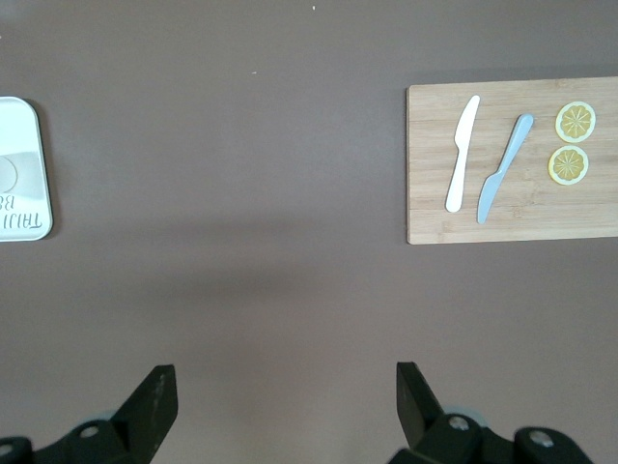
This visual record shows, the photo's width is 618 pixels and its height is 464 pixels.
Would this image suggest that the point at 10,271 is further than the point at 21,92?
Yes

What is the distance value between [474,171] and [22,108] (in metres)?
0.695

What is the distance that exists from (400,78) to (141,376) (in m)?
0.641

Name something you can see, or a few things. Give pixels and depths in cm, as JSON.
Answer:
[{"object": "cutting board", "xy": [512, 227], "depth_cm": 57.5}]

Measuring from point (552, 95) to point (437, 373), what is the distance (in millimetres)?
469

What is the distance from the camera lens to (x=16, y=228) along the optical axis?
59.5 cm

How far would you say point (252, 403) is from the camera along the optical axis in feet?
2.091

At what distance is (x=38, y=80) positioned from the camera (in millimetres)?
565

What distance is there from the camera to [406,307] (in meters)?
0.608

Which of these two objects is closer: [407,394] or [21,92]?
[407,394]

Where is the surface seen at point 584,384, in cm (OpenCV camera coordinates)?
(46.0, 25.3, 62.3)

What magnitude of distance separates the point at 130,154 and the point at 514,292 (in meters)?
0.648

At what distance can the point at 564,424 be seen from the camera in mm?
635

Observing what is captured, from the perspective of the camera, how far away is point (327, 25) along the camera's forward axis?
54.8 centimetres

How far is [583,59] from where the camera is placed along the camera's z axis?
549 mm

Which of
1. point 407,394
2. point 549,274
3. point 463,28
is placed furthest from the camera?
point 549,274

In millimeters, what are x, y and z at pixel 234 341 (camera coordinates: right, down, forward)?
(-129, 180, 621)

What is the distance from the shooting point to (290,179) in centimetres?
58.1
